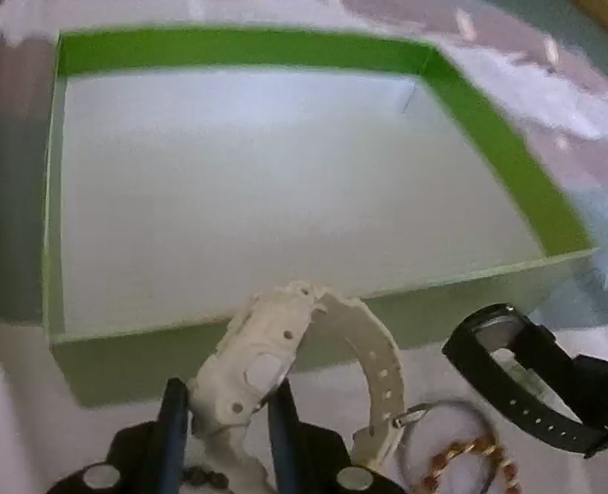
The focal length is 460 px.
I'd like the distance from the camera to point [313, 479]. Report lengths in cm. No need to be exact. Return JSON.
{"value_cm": 8}
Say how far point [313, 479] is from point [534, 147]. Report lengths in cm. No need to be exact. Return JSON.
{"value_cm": 42}
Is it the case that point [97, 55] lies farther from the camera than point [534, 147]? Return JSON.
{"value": false}
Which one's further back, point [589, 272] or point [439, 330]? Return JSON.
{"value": "point [589, 272]"}
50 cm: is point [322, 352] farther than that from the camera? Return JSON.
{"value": false}
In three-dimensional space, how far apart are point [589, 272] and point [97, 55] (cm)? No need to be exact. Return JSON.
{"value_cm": 38}
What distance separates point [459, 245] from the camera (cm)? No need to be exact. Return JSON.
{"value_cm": 30}
